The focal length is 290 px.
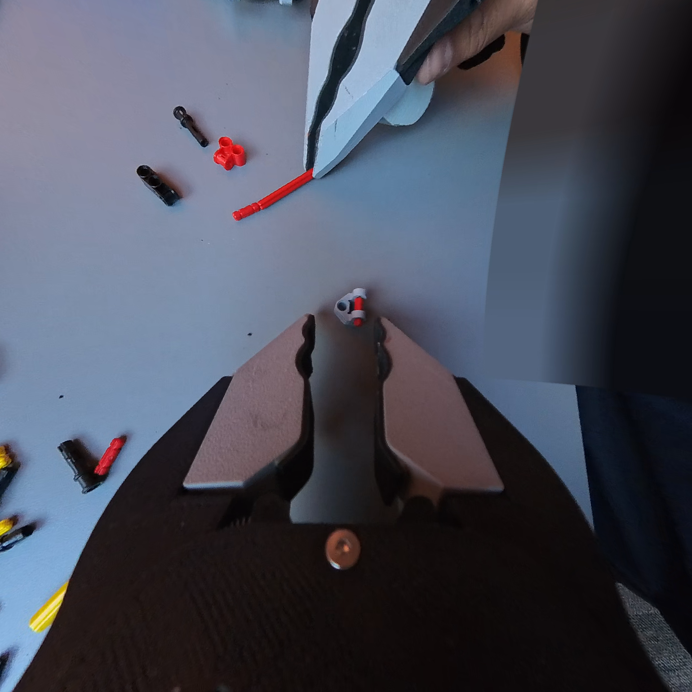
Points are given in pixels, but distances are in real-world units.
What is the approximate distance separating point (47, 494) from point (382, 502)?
148 mm

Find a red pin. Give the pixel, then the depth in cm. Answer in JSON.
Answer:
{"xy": [360, 304], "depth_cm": 15.2}

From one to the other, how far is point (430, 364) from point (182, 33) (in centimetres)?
26.3

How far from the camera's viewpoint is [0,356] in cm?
13.2

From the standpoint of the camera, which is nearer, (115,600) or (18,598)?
(115,600)

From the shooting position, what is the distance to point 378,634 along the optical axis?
41 millimetres

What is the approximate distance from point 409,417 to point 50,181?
21.6cm

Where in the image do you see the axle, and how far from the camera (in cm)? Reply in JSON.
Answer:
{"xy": [273, 194], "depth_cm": 16.8}

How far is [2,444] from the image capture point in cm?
12.5

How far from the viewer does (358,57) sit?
0.449 ft

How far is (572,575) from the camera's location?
0.05 m

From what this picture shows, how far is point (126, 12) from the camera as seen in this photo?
0.18 m

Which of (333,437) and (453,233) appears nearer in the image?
(333,437)

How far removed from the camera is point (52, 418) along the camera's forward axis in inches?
5.13

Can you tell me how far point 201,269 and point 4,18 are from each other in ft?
0.63

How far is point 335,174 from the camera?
0.18 m

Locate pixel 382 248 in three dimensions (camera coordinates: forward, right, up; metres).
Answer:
(0.176, 0.022, 0.059)

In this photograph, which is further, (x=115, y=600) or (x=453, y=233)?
(x=453, y=233)

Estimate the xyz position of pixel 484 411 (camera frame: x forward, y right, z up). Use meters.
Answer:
(0.081, 0.039, -0.018)
